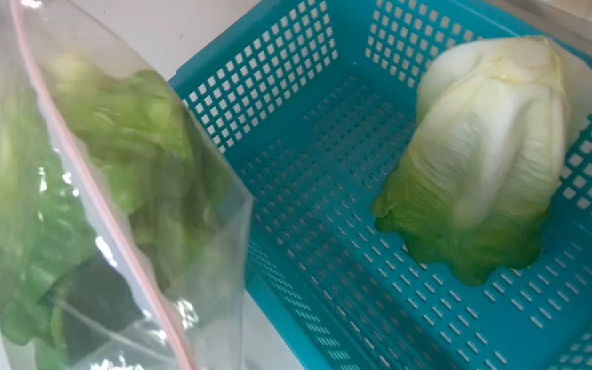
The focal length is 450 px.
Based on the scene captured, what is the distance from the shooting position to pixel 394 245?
39.9cm

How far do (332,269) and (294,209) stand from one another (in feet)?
0.201

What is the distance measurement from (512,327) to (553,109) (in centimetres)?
17.6

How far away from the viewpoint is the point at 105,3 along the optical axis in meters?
0.577

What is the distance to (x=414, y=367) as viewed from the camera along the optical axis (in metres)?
0.359

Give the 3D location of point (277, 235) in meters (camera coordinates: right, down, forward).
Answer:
(-0.019, 0.042, 0.411)

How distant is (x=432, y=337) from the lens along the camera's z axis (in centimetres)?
36.7

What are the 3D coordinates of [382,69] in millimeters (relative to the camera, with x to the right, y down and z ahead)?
(77, -104, 459)

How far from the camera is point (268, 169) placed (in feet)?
1.445

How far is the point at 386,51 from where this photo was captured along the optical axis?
0.445 metres

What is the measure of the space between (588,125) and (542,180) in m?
0.100

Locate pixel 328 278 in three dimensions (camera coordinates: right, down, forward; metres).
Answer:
(0.023, 0.072, 0.391)

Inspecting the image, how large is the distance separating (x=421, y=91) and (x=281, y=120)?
0.575 feet

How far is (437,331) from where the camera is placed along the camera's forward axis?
0.369 metres

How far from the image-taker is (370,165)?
17.15 inches

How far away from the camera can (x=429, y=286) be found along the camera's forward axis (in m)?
0.385
